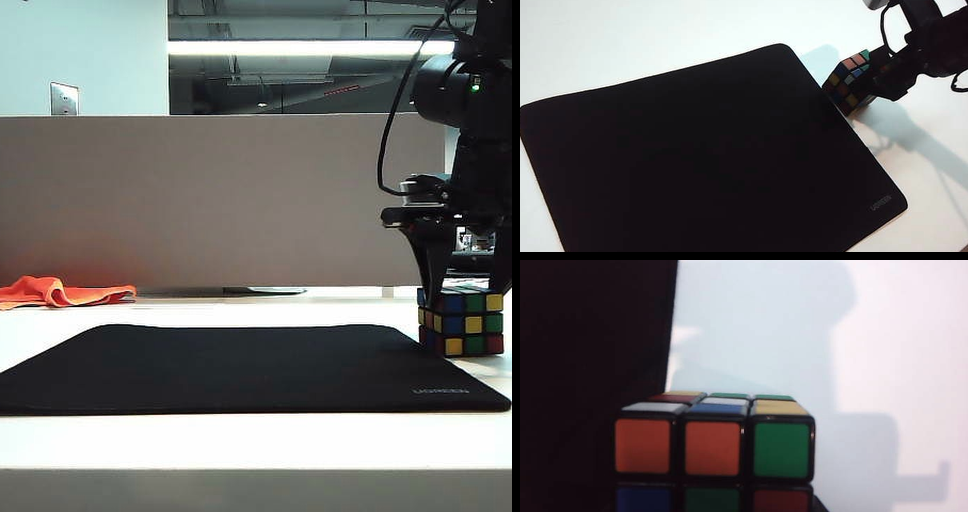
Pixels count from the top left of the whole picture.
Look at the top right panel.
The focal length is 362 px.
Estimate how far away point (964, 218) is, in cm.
47.5
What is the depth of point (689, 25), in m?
0.509
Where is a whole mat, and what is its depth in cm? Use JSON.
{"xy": [706, 176], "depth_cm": 39.3}
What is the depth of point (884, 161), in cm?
48.6
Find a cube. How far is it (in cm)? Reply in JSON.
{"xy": [849, 82], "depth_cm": 47.5}
